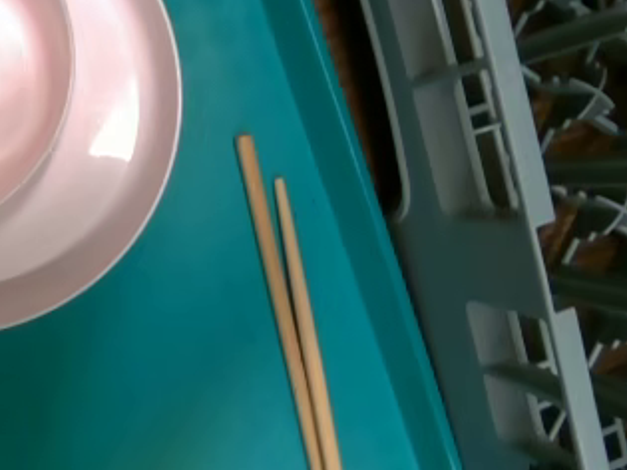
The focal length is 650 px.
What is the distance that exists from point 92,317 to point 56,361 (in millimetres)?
25

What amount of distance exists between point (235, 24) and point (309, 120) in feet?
0.17

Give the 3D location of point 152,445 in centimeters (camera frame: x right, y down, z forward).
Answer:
(-7.2, 9.4, 28.1)

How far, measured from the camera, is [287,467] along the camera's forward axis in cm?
30.1

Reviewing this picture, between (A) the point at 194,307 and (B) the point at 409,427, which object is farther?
(B) the point at 409,427

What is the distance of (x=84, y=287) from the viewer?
0.805 ft

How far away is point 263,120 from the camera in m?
0.28

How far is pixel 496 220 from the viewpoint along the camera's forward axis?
0.760ft

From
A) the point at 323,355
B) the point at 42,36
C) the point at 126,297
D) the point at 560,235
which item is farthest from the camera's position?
the point at 560,235

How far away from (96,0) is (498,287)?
189mm

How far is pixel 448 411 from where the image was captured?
308 millimetres

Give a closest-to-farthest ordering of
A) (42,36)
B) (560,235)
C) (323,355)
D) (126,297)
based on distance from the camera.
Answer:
1. (42,36)
2. (126,297)
3. (323,355)
4. (560,235)

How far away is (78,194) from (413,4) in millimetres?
147

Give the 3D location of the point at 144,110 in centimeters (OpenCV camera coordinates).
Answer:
(-6.9, -5.1, 25.9)

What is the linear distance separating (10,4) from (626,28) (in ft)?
0.73

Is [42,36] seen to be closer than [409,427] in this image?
Yes

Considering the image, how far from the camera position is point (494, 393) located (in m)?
0.27

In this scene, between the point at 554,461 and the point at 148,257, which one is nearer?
the point at 554,461

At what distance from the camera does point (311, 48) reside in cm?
27.6

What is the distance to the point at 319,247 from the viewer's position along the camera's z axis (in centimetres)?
29.7

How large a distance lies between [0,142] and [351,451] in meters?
0.21

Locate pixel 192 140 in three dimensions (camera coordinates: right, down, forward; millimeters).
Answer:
(-53, -41, 276)

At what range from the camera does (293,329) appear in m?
0.29
